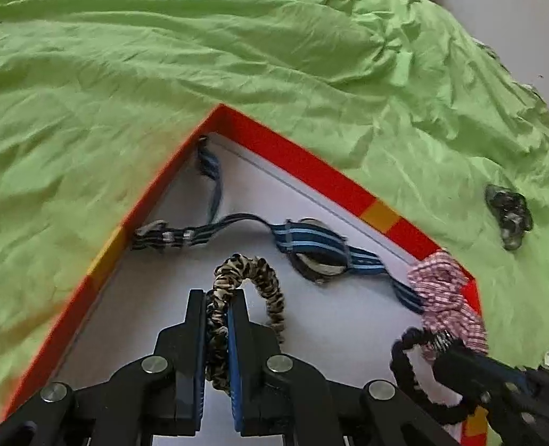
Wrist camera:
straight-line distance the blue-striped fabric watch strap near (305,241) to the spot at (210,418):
0.107 m.
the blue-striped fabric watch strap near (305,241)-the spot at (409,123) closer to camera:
The blue-striped fabric watch strap near (305,241).
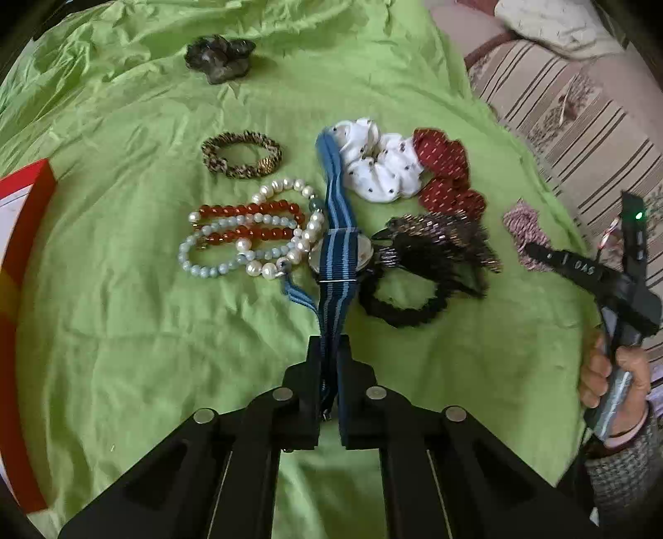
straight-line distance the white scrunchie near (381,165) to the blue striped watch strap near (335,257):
0.098 m.
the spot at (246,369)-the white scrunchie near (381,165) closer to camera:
The spot at (246,369).
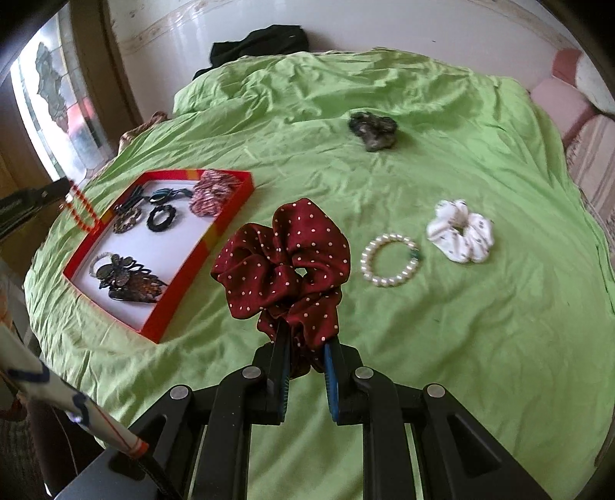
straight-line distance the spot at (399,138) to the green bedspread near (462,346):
0.399 m.
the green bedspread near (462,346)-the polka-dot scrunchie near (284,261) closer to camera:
The polka-dot scrunchie.
